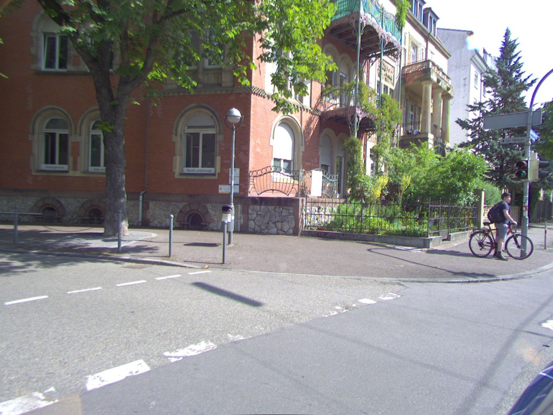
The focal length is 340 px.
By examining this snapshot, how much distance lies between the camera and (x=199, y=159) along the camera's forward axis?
13.5m

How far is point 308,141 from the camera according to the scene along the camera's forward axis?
50.5ft

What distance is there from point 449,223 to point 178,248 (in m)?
10.9

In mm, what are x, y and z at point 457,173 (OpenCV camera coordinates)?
(7628, -1391, 14508)

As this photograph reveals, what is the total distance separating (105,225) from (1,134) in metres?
8.10

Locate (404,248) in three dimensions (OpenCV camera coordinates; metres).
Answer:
(3.79, 1.18, 10.22)

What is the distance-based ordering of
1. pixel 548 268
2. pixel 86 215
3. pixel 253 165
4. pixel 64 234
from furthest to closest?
pixel 86 215 > pixel 253 165 > pixel 64 234 > pixel 548 268

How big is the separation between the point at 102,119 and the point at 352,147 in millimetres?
9807

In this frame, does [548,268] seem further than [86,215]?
No

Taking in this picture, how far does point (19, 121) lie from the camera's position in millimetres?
14298

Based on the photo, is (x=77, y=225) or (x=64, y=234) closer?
(x=64, y=234)

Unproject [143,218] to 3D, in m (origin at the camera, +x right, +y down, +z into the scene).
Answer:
(-5.39, 0.42, 13.85)

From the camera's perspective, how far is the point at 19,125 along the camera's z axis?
14.3 meters

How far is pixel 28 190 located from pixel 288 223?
1106 cm

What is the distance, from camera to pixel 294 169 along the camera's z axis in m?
12.3

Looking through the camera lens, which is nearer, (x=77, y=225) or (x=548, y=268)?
(x=548, y=268)

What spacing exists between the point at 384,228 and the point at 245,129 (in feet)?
19.8

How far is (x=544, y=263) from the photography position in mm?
9163

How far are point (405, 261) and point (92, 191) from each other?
40.7 ft

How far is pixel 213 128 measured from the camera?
13.4 metres

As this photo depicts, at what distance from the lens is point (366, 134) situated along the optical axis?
1943 centimetres

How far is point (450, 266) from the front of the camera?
26.8 ft

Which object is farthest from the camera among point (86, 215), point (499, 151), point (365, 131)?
point (499, 151)
